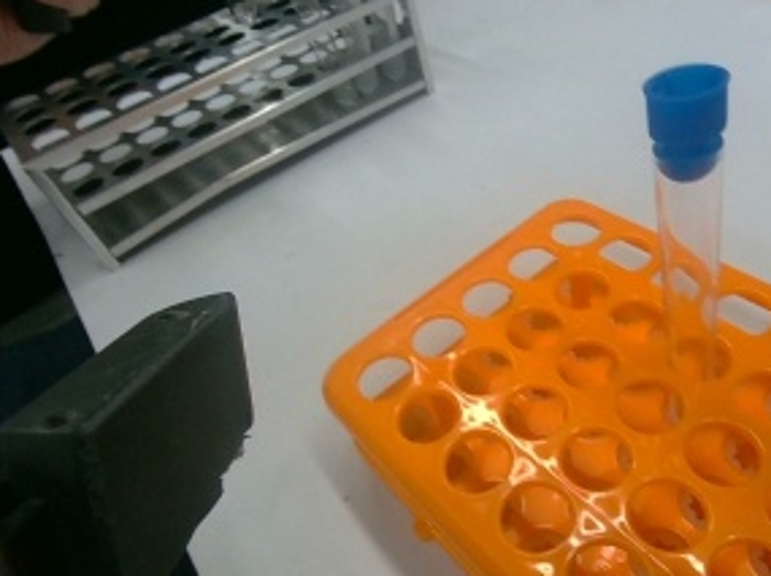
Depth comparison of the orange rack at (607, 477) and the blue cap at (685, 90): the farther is the orange rack.
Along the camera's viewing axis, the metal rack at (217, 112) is 358 millimetres out.
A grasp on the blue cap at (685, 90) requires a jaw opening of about 15 millimetres.
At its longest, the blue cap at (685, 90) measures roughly 23 millimetres.
